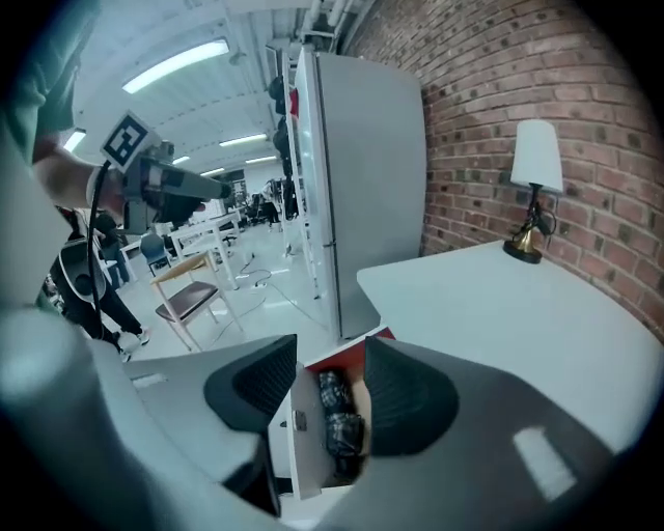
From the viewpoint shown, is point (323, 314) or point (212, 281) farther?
point (212, 281)

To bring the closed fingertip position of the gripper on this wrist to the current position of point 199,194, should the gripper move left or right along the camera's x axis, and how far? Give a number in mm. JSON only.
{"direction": "left", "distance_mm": 150}

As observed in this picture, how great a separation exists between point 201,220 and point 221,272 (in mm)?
784

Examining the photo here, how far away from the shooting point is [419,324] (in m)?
0.187

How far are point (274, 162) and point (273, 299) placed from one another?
378.1 cm

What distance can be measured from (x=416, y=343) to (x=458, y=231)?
67.8 centimetres

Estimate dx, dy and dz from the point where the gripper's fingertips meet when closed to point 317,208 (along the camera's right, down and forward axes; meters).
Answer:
(-0.032, -0.249, 0.476)

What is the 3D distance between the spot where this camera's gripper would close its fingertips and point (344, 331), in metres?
0.869

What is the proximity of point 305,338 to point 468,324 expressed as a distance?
0.982 meters

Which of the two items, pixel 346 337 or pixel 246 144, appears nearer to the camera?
pixel 346 337

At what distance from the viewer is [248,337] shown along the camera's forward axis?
100.0 centimetres

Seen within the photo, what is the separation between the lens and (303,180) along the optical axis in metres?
0.900

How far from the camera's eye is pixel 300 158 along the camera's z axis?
86.4 centimetres

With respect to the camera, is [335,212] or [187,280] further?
[187,280]

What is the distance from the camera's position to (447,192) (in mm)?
592

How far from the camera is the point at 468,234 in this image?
0.535 meters

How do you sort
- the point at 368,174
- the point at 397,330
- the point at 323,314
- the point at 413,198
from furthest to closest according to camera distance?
1. the point at 323,314
2. the point at 413,198
3. the point at 368,174
4. the point at 397,330

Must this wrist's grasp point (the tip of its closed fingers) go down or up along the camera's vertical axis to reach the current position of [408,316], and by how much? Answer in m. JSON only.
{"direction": "down", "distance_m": 0.027}

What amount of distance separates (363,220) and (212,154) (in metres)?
4.795

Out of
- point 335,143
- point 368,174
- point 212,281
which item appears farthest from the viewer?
point 212,281

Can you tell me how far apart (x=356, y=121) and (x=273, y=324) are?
1300mm

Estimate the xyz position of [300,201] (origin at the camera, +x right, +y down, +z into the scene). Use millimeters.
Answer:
(-190, -400, 1026)

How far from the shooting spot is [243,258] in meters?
2.247

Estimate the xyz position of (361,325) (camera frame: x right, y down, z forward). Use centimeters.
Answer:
(20.1, 39.2, 90.1)

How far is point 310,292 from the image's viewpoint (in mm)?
1417

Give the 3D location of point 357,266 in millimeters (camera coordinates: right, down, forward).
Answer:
(135, 26, 720)

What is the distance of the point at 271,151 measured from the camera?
137.18 inches
